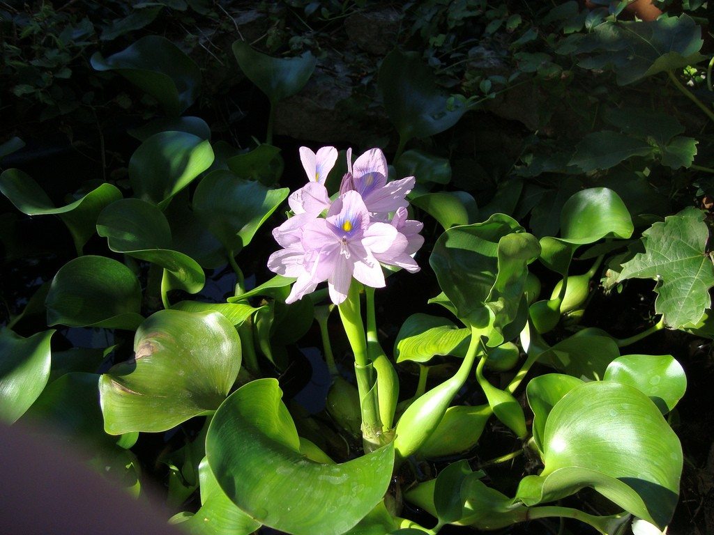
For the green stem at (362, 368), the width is 1.2 cm.
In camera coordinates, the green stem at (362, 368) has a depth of 61.4 cm.
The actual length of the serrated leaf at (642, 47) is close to 10.3 cm.
